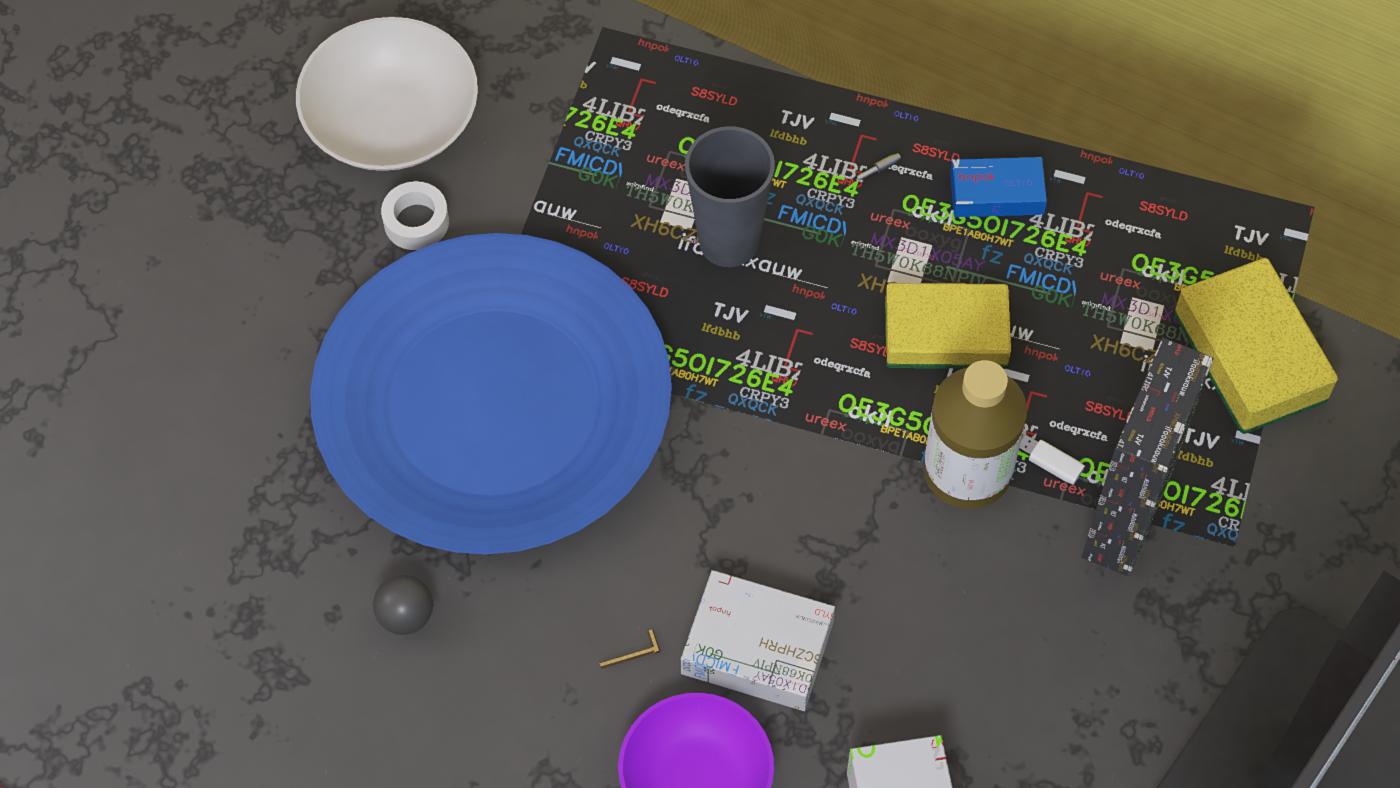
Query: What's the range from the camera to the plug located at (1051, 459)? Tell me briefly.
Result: Roughly 1.92 m.
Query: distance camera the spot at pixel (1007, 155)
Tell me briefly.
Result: Looks like 2.06 m.
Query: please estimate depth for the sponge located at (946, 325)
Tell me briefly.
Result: That's 1.96 m.
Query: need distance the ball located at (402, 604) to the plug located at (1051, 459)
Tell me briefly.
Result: It's about 0.49 m.
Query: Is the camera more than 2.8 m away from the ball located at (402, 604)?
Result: no
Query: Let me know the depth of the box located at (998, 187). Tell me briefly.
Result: About 2.02 m from the camera.
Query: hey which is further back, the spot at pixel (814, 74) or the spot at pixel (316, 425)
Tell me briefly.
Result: The spot at pixel (814, 74) sits farther back.
